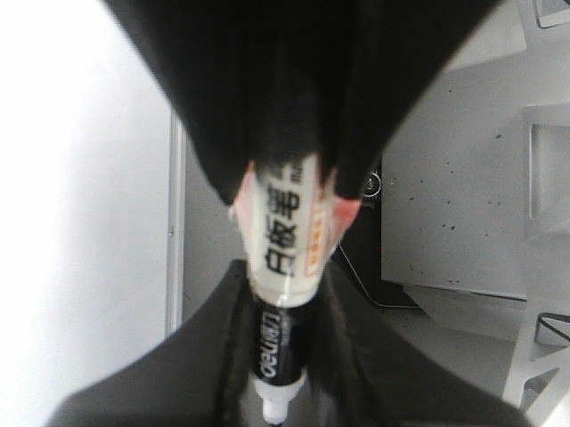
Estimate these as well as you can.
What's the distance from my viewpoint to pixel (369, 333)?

about 81 millimeters

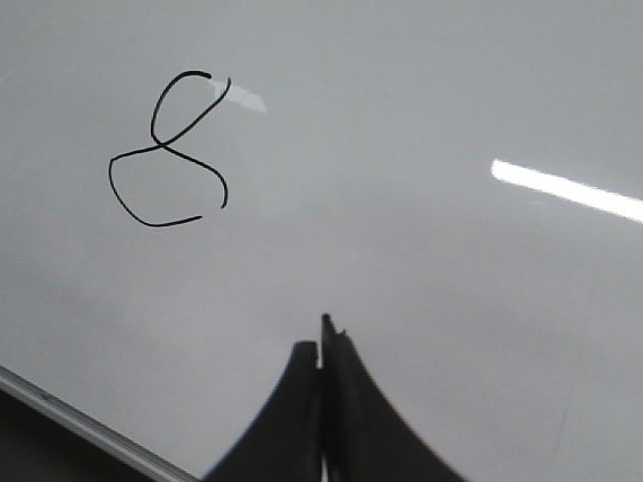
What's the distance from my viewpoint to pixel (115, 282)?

about 427 millimeters

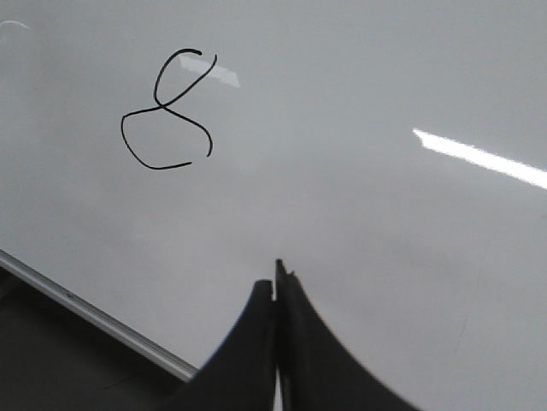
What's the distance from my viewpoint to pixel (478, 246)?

about 308 millimeters

